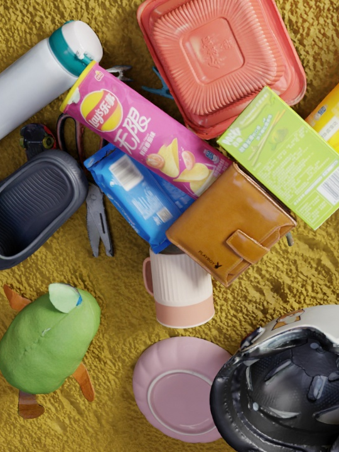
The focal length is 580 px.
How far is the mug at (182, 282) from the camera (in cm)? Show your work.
Edge pixels: (173, 245), (173, 328)
Physical span parallel to the image plane ≈ 11.6 cm
Span in the image = 328 - 245 = 83 px
Distance = focal length · physical span / span in the image = 580 · 11.6 / 83 = 81.1 cm
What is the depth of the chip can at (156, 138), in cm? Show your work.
Edge pixels: (74, 83), (211, 183)
Physical span parallel to the image plane ≈ 20.6 cm
Span in the image = √((211 - 74)² + (183 - 83)²) = 170 px
Distance = focal length · physical span / span in the image = 580 · 20.6 / 170 = 70.3 cm
